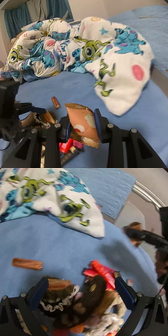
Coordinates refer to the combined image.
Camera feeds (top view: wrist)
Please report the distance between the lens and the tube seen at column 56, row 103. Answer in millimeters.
Approximately 300 mm.

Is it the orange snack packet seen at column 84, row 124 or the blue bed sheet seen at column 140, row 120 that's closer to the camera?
The orange snack packet.

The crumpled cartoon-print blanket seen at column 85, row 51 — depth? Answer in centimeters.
Approximately 48.4 cm.

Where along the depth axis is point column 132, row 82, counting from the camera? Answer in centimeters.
Approximately 19.9 cm.

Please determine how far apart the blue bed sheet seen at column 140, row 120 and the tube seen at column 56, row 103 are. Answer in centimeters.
Approximately 30.1 cm.

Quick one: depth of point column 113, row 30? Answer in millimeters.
Approximately 384 mm.

